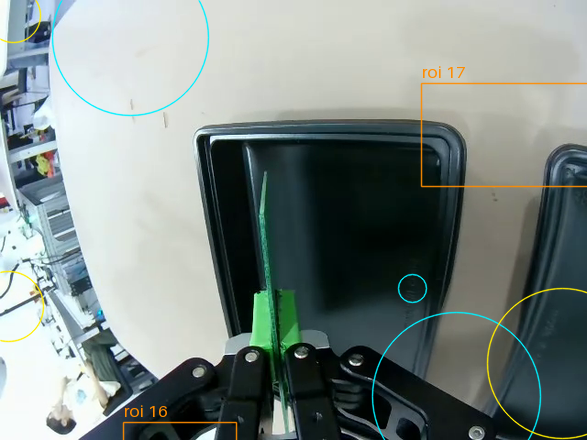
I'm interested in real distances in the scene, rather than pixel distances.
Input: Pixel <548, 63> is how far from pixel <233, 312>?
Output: ~8.8 in
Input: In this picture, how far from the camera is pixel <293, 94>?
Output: ~6.6 in
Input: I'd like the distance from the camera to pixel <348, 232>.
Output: ~6.8 in
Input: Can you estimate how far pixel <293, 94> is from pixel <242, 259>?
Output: ~4.1 in
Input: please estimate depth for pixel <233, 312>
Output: ~8.4 in
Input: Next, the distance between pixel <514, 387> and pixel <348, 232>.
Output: ~5.1 in
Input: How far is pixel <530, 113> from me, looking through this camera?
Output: ~4.1 in
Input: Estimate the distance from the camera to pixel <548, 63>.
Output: ~3.6 in
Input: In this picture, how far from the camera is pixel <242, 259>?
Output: ~8.2 in
